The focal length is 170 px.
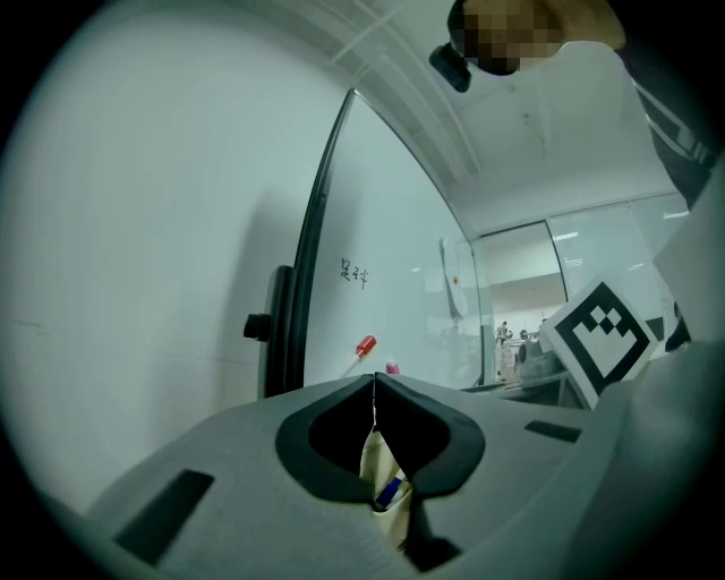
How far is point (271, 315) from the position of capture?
0.139m

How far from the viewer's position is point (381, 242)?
0.934ft

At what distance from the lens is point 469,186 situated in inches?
86.06

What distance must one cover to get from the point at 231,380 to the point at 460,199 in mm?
3089

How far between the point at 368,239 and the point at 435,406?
0.237 m

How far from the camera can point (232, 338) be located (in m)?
0.345

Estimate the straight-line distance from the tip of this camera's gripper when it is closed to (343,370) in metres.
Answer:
0.097

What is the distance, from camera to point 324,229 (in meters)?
0.202

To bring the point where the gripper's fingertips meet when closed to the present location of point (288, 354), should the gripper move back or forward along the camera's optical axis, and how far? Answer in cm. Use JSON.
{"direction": "forward", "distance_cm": 3.3}

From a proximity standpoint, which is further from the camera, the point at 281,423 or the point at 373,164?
the point at 373,164

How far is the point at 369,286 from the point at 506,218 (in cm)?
254.8

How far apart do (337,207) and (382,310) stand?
16.5cm

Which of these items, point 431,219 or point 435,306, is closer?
point 435,306

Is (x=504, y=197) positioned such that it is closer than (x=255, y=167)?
No

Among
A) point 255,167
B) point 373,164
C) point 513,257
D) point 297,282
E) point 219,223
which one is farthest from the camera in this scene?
point 513,257

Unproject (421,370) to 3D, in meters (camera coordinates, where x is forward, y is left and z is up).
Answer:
(0.325, -0.114, -0.169)

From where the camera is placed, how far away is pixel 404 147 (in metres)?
0.485

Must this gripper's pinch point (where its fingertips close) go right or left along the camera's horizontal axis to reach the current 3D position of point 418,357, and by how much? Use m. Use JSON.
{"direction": "right", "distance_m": 0.096}

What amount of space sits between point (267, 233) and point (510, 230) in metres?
2.578

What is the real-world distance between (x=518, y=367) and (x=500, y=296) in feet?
7.269

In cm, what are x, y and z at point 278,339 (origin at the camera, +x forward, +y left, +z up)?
(13.6, 7.7, -4.3)

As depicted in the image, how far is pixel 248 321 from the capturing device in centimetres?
12.8

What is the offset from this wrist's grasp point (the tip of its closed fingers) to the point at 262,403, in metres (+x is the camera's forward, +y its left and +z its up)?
(-0.042, 0.060, -0.003)

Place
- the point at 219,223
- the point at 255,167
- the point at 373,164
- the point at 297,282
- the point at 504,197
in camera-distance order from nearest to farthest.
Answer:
the point at 297,282, the point at 373,164, the point at 219,223, the point at 255,167, the point at 504,197

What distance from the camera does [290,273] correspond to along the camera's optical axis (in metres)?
0.153

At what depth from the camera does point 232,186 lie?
14.84 inches

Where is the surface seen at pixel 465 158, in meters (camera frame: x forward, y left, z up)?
(1.961, -1.466, 1.975)
